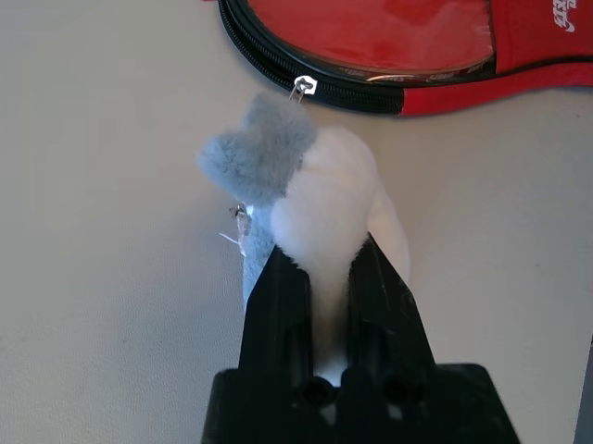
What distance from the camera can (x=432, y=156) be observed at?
0.193 m

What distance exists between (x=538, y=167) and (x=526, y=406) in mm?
120

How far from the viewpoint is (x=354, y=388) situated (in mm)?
61

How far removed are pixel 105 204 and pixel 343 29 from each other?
0.157 metres

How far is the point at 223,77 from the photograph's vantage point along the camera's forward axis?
0.203 m

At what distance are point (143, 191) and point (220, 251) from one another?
0.157 ft

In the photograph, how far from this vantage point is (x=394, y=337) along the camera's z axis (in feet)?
0.251

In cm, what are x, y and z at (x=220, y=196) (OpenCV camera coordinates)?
(-3.7, -1.3, 17.6)

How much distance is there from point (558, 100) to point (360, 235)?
0.630ft

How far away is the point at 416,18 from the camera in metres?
0.212

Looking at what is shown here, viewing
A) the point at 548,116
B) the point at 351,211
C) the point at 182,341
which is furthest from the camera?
the point at 548,116

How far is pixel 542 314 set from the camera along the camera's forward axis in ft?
0.545

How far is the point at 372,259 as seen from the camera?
9.9 cm

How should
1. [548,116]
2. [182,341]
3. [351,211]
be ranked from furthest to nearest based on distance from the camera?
[548,116], [182,341], [351,211]

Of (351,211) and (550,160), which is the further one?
(550,160)

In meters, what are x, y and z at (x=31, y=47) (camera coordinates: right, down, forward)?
(-0.143, -0.095, 0.197)

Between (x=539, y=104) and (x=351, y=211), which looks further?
(x=539, y=104)

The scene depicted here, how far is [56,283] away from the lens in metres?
0.155

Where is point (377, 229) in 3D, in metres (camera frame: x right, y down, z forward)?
(0.026, 0.002, 0.118)

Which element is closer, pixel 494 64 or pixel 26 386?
pixel 26 386

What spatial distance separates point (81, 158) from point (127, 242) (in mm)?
51

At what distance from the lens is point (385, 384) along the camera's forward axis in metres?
0.062

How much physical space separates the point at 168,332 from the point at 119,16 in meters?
0.183
